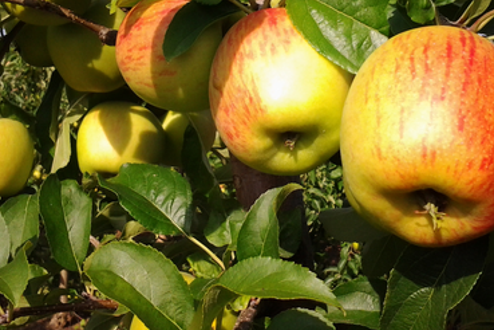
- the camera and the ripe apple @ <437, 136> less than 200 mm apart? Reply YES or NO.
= NO
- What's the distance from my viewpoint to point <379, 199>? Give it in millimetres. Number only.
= 354
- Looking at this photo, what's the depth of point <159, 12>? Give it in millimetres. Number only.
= 447
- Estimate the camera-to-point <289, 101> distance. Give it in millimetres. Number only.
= 385
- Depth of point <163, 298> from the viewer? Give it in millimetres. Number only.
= 394
